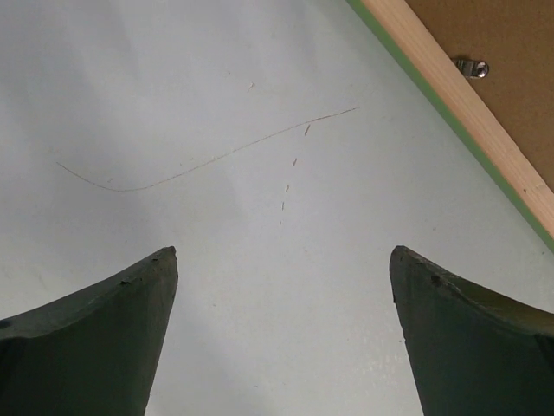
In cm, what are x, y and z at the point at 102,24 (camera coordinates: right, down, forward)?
(-8.7, -9.1, 18.5)

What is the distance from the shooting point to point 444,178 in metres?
0.22

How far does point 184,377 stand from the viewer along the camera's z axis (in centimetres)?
26.1

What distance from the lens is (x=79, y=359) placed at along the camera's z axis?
8.1 centimetres

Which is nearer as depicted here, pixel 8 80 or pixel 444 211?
pixel 8 80

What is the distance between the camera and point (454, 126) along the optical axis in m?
0.21

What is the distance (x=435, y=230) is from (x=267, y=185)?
10.8cm

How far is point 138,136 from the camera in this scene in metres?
0.20

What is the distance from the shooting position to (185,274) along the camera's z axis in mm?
233

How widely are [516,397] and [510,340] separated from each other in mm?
10

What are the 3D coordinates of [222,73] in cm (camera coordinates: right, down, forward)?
(-2.9, -7.1, 19.5)

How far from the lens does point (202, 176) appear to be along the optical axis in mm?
213

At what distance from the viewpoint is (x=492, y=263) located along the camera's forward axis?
24.0 centimetres

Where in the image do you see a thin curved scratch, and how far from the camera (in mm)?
(196,167), 211 mm

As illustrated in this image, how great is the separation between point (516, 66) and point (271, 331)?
0.21m

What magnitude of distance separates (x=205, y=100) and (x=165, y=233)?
8.1 centimetres

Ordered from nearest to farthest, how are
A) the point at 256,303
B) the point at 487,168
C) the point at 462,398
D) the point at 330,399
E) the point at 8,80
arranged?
the point at 462,398
the point at 8,80
the point at 487,168
the point at 256,303
the point at 330,399

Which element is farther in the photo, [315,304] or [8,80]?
[315,304]
